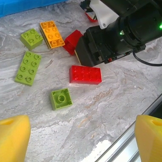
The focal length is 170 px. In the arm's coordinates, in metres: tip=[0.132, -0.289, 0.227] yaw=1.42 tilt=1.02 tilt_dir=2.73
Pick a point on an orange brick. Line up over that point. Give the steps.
Orange brick: at (51, 34)
Where the gripper would land: (32, 145)
Error right in the image ≈ 0.008 m
Error up in the image ≈ 0.208 m
Image right, in the arm's axes = (cos(yaw), sin(yaw)) = (cos(1.42), sin(1.42)) = (0.150, 0.989)
Image up, in the arm's axes = (-sin(yaw), cos(yaw)) = (-0.989, 0.150)
Move = error right * image right + error up * image up = 0.008 * (0.150, 0.989) + 0.208 * (-0.989, 0.150) = (-0.205, 0.039) m
New position = tip + move = (0.132, -0.289) + (-0.205, 0.039) = (-0.073, -0.250) m
Length of the move = sqrt((-0.205)^2 + 0.039^2) = 0.209 m
Lined up to begin with (within 0.02 m)? 0.209 >= 0.02, so no
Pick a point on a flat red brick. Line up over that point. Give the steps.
Flat red brick: at (85, 74)
Where the gripper would land: (32, 145)
Error right in the image ≈ 0.084 m
Error up in the image ≈ 0.129 m
Image right, in the arm's axes = (cos(yaw), sin(yaw)) = (cos(1.42), sin(1.42)) = (0.150, 0.989)
Image up, in the arm's axes = (-sin(yaw), cos(yaw)) = (-0.989, 0.150)
Move = error right * image right + error up * image up = 0.084 * (0.150, 0.989) + 0.129 * (-0.989, 0.150) = (-0.115, 0.102) m
New position = tip + move = (0.132, -0.289) + (-0.115, 0.102) = (0.017, -0.187) m
Length of the move = sqrt((-0.115)^2 + 0.102^2) = 0.154 m
Lined up to begin with (within 0.02 m)? 0.154 >= 0.02, so no
